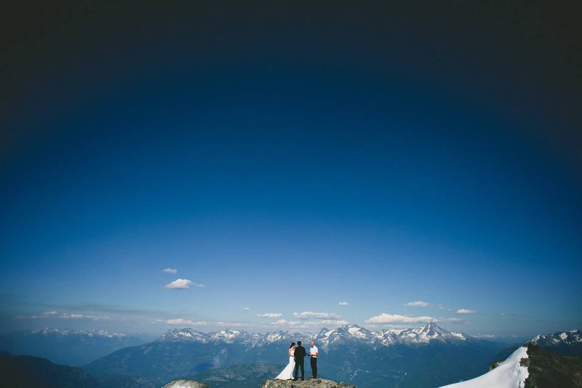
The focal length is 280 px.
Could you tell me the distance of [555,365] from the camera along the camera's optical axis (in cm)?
3372

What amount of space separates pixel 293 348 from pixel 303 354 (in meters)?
1.43

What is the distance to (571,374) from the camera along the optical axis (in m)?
33.9

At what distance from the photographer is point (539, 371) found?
31344mm

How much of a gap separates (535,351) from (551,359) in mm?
2339

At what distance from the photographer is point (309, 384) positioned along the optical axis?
2716 centimetres

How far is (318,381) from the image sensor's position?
90.1 feet

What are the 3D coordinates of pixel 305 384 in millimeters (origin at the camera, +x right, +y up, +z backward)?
(1389, -18528, -27312)

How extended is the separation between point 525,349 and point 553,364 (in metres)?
2.90

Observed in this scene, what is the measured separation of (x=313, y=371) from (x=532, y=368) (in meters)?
25.4

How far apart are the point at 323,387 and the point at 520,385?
23.7 metres

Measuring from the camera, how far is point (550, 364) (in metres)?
33.2

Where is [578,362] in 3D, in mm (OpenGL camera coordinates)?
(37605, -22072, -36625)

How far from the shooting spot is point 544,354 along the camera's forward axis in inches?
1346

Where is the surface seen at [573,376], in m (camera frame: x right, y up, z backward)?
(34.03, -22.04, -33.78)

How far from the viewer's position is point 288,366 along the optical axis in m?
30.5

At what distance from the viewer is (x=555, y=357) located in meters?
35.4

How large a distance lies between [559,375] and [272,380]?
3371 centimetres
